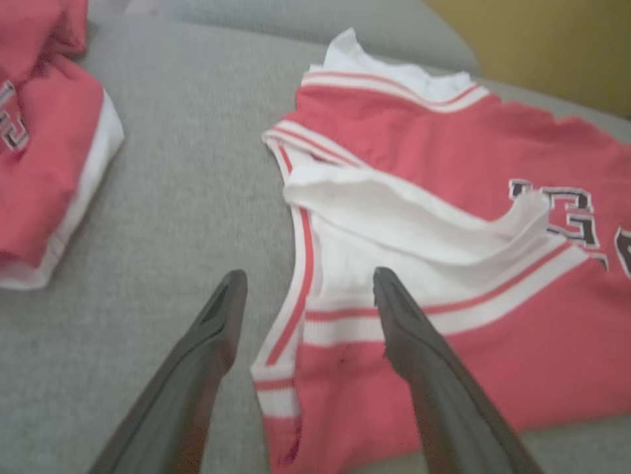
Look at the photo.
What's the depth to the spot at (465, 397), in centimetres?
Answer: 6.2 centimetres
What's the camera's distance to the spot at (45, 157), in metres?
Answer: 0.131 metres
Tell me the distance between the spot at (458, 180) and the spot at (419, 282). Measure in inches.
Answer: 3.5 inches
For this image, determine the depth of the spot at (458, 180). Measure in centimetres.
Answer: 20.5 centimetres
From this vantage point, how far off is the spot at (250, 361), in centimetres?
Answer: 11.6 centimetres
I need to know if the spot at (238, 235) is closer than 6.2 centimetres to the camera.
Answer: no
